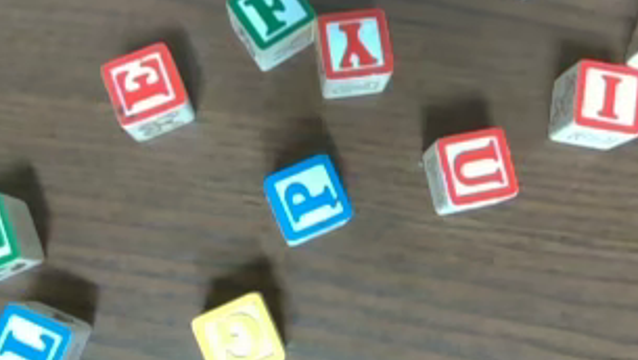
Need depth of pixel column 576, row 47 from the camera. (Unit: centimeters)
Looks like 33.2cm.
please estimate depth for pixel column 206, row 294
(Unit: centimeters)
Pixel column 206, row 294 sits about 30.6cm away.
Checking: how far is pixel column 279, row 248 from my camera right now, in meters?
Maybe 0.311m.
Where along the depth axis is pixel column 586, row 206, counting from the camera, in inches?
I'd estimate 12.6in.
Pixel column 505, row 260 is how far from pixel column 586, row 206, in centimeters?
Straight line: 4.7cm.
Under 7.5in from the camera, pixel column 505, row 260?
No
